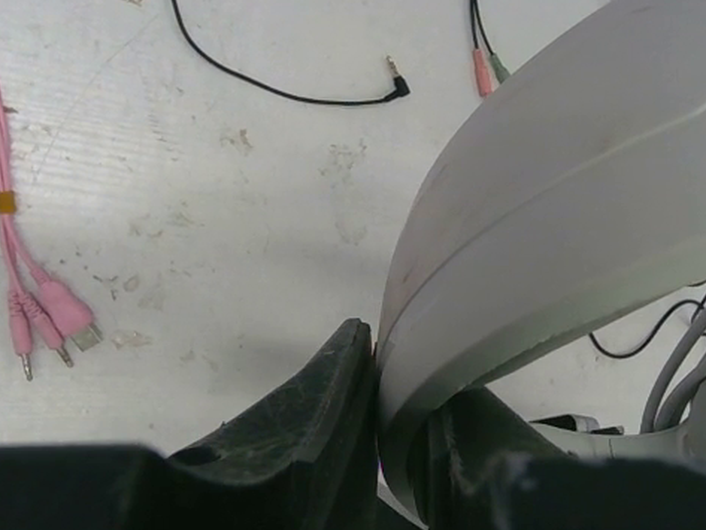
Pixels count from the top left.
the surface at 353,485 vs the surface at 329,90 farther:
the surface at 329,90
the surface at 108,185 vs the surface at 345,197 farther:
the surface at 345,197
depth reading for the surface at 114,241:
15 in
